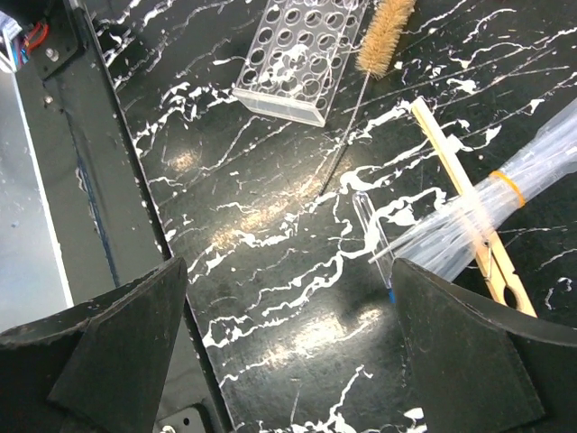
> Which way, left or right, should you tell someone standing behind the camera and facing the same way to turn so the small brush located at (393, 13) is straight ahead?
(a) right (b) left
(a)
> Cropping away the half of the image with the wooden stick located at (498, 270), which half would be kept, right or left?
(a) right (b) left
(b)
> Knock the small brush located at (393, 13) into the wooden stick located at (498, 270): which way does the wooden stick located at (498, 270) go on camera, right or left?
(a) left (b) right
(b)
